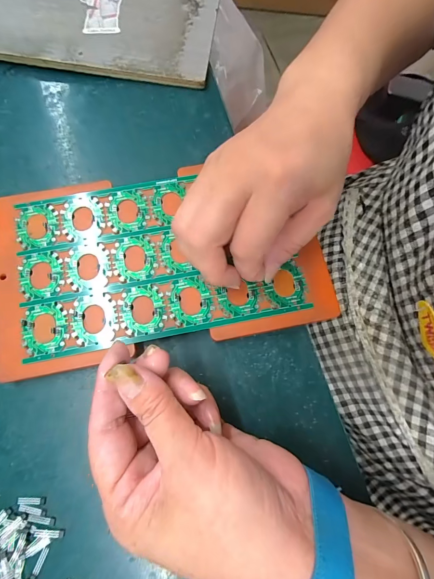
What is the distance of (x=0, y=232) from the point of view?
22.2cm

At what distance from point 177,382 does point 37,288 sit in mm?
128

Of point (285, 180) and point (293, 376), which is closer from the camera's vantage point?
point (285, 180)

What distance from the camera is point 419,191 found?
0.199m

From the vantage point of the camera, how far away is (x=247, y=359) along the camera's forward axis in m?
0.224

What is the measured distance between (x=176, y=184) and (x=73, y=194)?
0.260ft

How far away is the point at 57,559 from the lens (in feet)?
0.597

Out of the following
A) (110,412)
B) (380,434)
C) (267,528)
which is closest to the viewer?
(267,528)

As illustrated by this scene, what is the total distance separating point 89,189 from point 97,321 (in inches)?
4.11

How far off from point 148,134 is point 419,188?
0.213m

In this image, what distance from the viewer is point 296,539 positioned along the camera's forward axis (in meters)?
0.122

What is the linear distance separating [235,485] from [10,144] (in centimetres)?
30.6

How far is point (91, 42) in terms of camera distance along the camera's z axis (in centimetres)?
27.6

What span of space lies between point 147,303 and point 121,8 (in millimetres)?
288

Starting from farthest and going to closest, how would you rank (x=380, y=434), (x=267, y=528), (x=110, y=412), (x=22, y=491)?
(x=380, y=434) → (x=22, y=491) → (x=110, y=412) → (x=267, y=528)

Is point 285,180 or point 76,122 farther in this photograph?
point 76,122

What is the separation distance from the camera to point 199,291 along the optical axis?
0.715 ft

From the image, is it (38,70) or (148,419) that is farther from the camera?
(38,70)

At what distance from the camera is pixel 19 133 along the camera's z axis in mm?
259

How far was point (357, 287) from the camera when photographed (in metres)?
0.259

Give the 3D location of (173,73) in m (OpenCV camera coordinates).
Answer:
(-0.040, -0.193, 0.275)

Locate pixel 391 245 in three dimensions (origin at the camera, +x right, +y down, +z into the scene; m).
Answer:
(0.123, -0.031, 0.226)

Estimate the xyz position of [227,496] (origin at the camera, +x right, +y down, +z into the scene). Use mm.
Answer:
(4, 80, 118)
